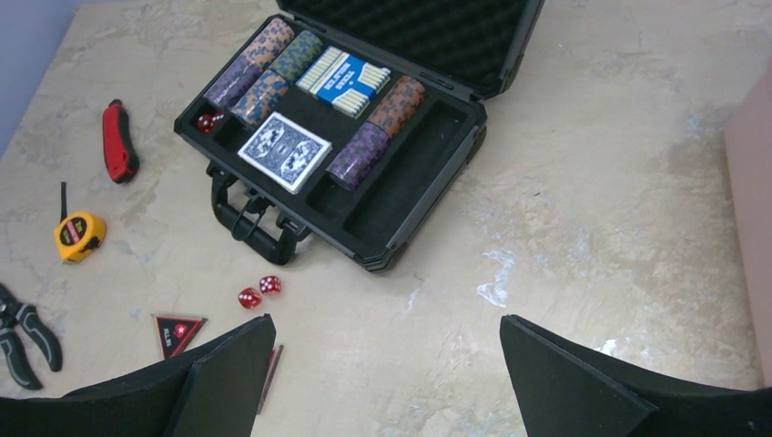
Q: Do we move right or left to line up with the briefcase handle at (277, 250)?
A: left
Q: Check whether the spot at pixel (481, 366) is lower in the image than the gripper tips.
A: yes
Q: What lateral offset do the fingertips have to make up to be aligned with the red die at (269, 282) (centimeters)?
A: 13.1 centimeters left
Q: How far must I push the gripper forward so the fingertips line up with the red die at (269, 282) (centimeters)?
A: 19.4 centimeters
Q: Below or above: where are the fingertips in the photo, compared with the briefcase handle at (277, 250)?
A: below
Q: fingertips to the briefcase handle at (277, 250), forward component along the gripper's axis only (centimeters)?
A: 21.9 centimeters
